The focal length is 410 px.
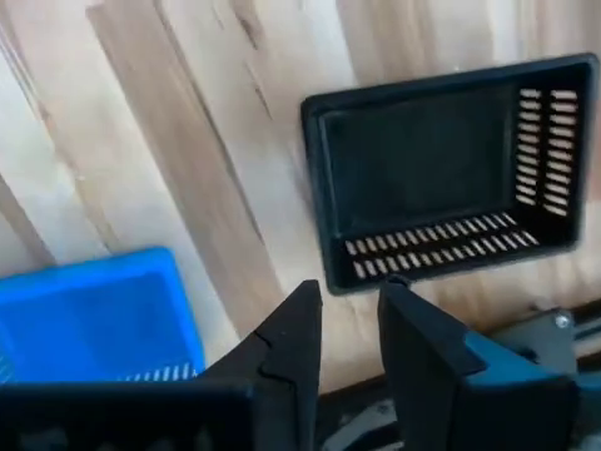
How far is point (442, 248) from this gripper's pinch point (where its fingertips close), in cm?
17.0

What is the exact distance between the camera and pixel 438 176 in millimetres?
273

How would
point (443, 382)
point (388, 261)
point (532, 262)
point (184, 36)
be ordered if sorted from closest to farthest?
point (443, 382) → point (184, 36) → point (388, 261) → point (532, 262)

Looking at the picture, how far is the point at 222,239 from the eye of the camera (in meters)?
0.275

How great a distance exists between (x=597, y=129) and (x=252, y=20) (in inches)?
9.48

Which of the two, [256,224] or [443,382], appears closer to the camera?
[443,382]

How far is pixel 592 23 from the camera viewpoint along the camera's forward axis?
0.245 meters

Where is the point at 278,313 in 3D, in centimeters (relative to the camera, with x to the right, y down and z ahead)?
(-0.4, 1.8, 8.3)

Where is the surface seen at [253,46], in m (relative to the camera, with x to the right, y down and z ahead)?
(-0.027, -0.103, 0.234)

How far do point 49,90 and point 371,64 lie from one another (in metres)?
0.187

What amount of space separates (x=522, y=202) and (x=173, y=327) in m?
0.260

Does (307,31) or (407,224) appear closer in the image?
(307,31)

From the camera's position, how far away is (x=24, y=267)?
0.883 feet

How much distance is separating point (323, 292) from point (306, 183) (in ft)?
0.275

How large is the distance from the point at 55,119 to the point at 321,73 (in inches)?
6.21

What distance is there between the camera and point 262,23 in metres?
0.230

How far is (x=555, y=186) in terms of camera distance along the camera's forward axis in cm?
24.8

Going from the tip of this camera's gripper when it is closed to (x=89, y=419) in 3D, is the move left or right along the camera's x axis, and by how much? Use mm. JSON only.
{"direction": "left", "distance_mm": 32}

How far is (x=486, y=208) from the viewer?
28.5 cm

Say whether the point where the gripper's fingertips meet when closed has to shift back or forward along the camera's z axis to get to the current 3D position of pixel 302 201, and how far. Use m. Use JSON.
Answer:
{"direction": "forward", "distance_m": 0.162}

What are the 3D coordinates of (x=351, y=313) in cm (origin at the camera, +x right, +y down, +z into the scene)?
(3.9, 6.7, 30.7)

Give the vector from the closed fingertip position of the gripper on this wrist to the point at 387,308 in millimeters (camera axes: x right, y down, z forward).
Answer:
(6, 0, -16)

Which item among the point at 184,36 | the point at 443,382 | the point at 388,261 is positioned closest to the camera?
the point at 443,382

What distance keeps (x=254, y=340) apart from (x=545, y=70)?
0.230 metres

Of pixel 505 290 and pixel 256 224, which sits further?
pixel 505 290

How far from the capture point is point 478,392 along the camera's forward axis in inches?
2.16

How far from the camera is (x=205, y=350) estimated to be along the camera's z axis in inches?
12.05
